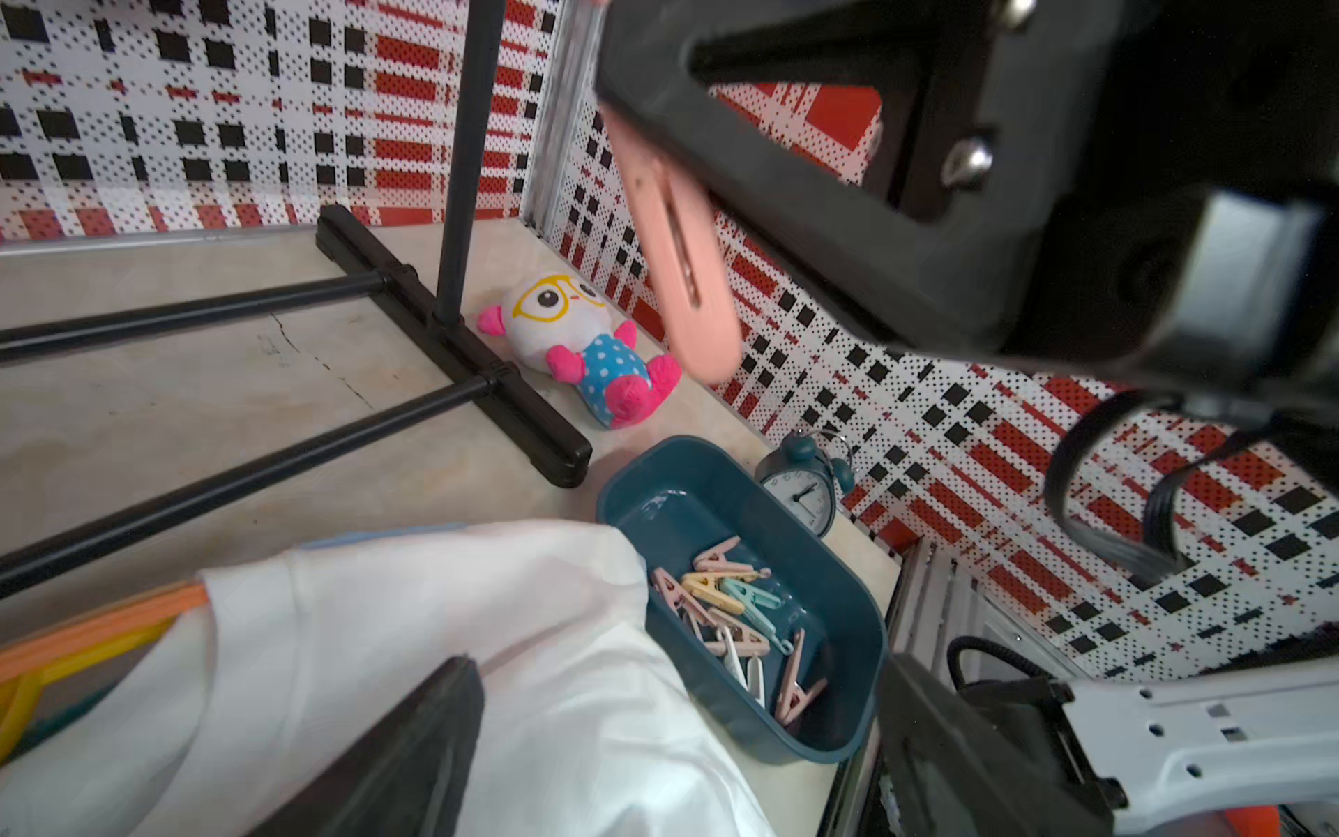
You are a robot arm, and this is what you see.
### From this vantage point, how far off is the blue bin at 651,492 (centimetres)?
The blue bin at 651,492 lies at roughly 44.8 centimetres from the camera.

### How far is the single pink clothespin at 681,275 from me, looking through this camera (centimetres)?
From where the picture was taken, the single pink clothespin at 681,275 is about 8.9 centimetres away.

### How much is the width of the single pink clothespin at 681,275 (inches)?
To fit around the single pink clothespin at 681,275, the fingers should spread 0.6 inches.

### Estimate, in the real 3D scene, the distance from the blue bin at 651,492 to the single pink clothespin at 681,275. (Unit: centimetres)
The real-world distance between the blue bin at 651,492 and the single pink clothespin at 681,275 is approximately 37.1 centimetres.

